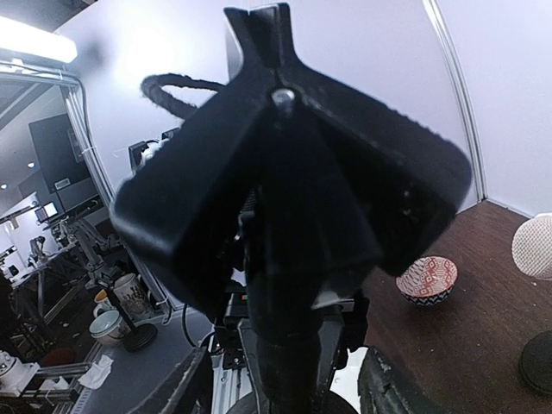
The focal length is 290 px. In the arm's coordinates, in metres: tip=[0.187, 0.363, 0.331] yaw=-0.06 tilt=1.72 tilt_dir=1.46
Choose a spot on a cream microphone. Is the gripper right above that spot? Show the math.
Cream microphone: at (531, 243)
Where the gripper would land: (284, 361)
Offset right in the picture ≈ 0.164 m
Offset up in the picture ≈ 0.061 m
Picture right, in the arm's axes = (cos(yaw), sin(yaw)) = (cos(-0.06), sin(-0.06)) = (0.998, -0.060)
Picture up, in the arm's axes = (-sin(yaw), cos(yaw)) = (0.060, 0.998)
Move = offset right × picture right + offset up × picture up = 0.164 × (0.998, -0.060) + 0.061 × (0.060, 0.998) = (0.167, 0.051) m
Goal = tip + move = (0.187, 0.363) + (0.167, 0.051) = (0.354, 0.414) m
Distance to move = √(0.167² + 0.051²) = 0.175 m
Lined up (within 0.02 m)? 0.175 ≥ 0.02, so no
